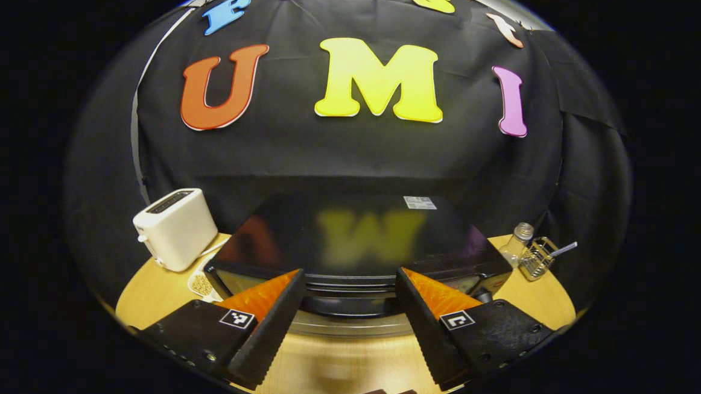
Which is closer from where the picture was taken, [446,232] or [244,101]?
[446,232]

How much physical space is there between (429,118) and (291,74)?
1.216 feet

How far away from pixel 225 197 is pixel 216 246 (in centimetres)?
16.3

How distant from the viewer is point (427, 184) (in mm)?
476

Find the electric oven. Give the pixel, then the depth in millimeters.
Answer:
(356, 244), 186 millimeters

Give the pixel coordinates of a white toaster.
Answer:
(175,228)

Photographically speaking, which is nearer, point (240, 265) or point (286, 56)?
point (240, 265)

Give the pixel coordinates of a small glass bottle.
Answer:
(518, 243)

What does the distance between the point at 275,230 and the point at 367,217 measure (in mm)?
113

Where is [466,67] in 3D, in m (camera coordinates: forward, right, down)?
(0.350, 0.327, -0.420)

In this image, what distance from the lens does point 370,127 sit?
43.0 cm

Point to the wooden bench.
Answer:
[152,292]

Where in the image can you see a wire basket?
(538, 258)

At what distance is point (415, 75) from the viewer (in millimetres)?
376

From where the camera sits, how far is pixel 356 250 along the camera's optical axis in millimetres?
177

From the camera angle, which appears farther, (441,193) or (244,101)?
(441,193)

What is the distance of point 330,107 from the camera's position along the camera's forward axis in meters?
0.411

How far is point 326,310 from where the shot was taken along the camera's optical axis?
145 mm

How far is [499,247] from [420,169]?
36.0cm

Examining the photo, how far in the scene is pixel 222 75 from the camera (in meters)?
0.340

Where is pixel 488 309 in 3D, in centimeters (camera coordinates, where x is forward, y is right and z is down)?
(6.1, 6.9, 6.5)

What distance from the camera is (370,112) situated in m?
0.418
